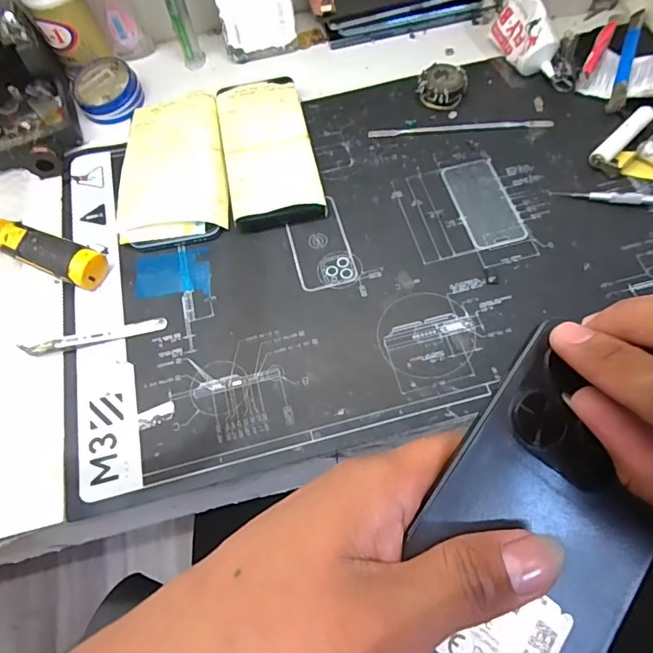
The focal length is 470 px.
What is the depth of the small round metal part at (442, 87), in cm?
45.0
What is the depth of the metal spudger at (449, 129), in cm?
43.8
